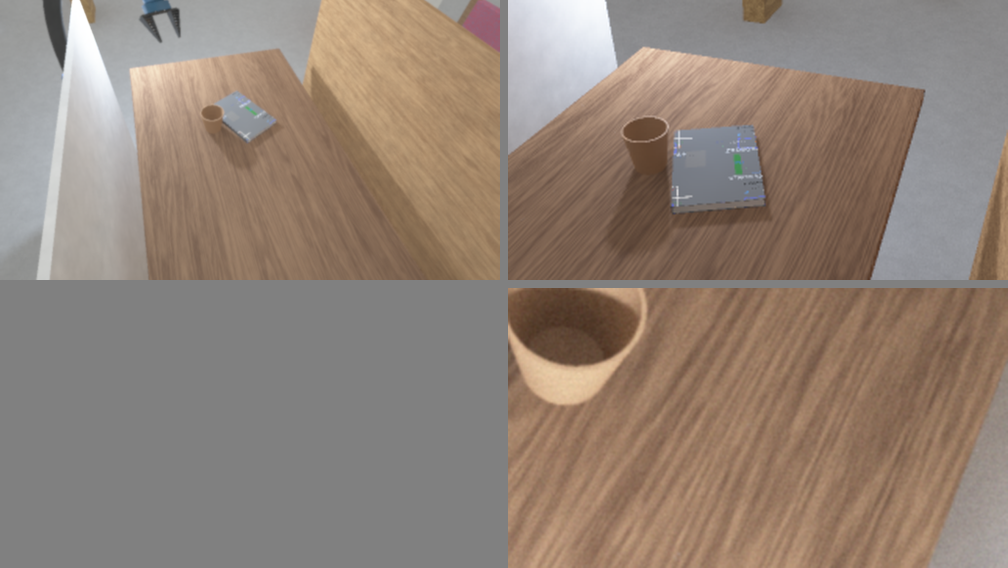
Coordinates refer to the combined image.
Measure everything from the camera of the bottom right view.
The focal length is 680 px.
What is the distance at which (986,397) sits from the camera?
55.9 cm

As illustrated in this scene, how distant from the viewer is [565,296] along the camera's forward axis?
435 millimetres

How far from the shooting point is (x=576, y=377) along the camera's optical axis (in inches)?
15.06

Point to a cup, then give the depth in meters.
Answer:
[570,316], 0.454 meters

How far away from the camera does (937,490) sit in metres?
0.517

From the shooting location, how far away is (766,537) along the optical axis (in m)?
0.462

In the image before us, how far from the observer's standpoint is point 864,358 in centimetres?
53.6

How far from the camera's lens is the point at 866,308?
553 mm

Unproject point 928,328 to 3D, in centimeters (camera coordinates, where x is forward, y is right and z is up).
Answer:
(56.5, 12.7, 7.6)

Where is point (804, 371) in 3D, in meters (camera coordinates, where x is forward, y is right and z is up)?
(0.516, 0.032, 0.041)

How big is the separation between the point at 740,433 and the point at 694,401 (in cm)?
3.8

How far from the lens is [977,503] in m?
0.728
